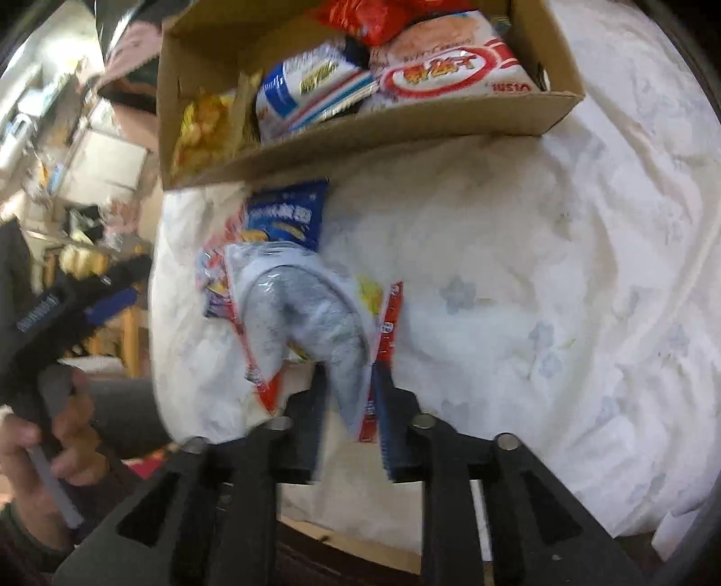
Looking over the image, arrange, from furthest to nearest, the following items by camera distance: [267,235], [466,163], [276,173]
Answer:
1. [276,173]
2. [267,235]
3. [466,163]

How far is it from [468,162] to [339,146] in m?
0.085

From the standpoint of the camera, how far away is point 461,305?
0.148m

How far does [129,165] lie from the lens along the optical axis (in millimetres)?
1716

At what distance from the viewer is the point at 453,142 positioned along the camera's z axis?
0.158 metres

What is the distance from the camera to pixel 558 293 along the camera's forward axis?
0.393 feet

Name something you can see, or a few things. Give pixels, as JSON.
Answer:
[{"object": "clear packet", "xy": [306, 316]}]

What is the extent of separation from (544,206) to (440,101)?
91mm

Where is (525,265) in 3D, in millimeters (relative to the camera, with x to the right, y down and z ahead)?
(98, -19, 131)

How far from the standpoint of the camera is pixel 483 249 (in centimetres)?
14.5

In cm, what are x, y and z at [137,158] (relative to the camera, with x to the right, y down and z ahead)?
(-199.0, -132.2, 178.3)

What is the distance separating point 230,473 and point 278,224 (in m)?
0.154

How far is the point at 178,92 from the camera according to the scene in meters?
0.164

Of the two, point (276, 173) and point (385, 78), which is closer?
point (385, 78)

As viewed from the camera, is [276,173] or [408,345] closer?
[408,345]

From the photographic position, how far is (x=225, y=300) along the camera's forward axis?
20.9 centimetres

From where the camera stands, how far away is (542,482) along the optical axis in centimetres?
4.7

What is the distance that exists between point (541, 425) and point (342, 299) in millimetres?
129
